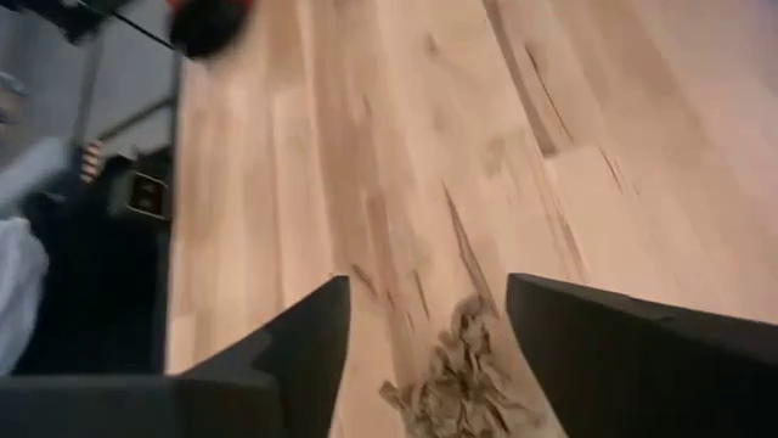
TCP lateral offset to the brown shred wad at pixel (456, 377): right: 3.1 centimetres
EE vertical move in image to aim at the brown shred wad at pixel (456, 377): down
